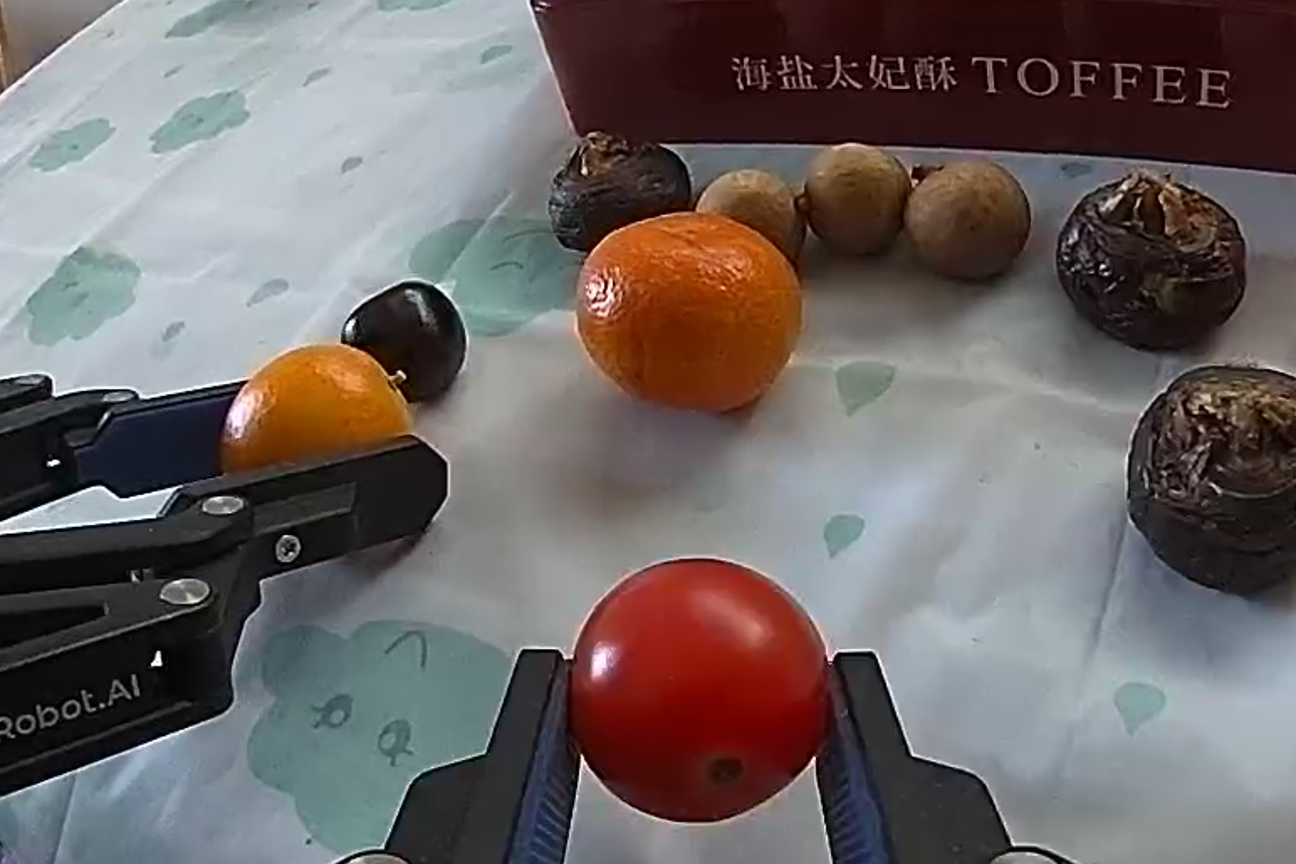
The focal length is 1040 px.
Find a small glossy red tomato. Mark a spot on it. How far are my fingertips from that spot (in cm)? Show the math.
Where the fingertips would meet: at (702, 706), depth: about 12.9 cm
Small glossy red tomato: at (695, 668), depth: about 10.6 cm
Ahead = object depth - fingertip depth = 10.6 - 12.9 = -2.3 cm
Right of the fingertips: about -0.1 cm
Down from the fingertips: about -1.1 cm
Straight-line distance = sqrt(ahead^2 + right^2 + down^2) = sqrt((-2.3)^2 + (-0.1)^2 + (-1.1)^2) = 2.6 cm
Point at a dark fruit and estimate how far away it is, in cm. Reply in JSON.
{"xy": [1246, 470], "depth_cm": 13.5}
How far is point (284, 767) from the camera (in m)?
0.16
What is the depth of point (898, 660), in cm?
15.2
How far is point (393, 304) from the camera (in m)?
0.22
